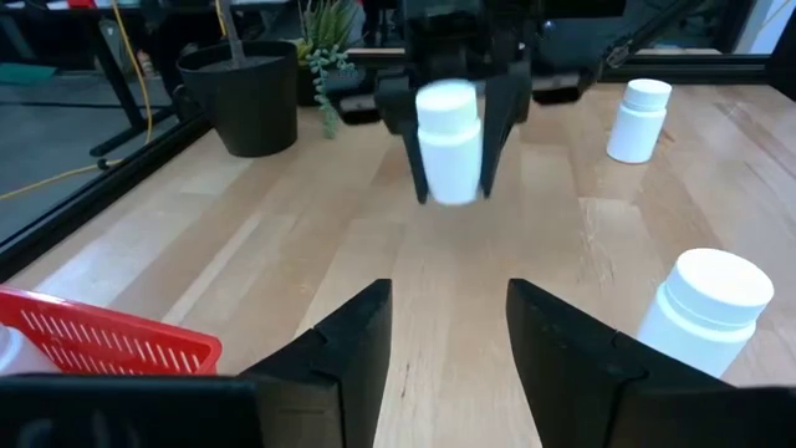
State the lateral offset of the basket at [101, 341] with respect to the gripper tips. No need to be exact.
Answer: 6 inches left
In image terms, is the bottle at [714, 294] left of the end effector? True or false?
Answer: False
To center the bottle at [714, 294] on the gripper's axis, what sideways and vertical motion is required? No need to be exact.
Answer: 5 inches right, 1 inch down
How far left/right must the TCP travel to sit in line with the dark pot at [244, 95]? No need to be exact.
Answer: 6 inches left
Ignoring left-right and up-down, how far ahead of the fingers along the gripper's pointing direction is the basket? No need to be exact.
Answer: 3 inches
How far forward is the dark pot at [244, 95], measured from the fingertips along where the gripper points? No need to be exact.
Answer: 12 inches
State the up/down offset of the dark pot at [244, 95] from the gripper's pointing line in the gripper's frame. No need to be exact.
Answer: 2 inches up
